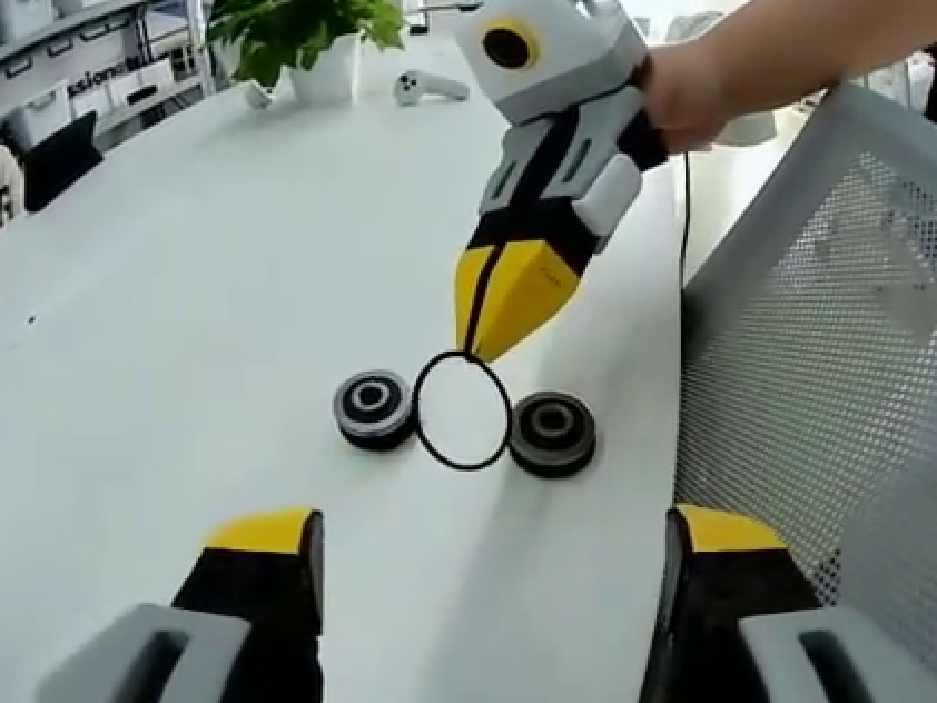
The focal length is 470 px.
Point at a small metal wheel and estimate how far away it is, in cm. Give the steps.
Pixel: (553, 428)
Opposite edges: (510, 434), (595, 434)
Apparent size = 595 − 510 = 85 px
True size ≈ 4.0 cm
Depth = focal length × true size ÷ apparent size = 470 × 4.0 ÷ 85 = 22.1 cm
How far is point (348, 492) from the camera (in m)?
0.204
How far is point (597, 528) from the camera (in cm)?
19.3
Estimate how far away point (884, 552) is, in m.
0.117
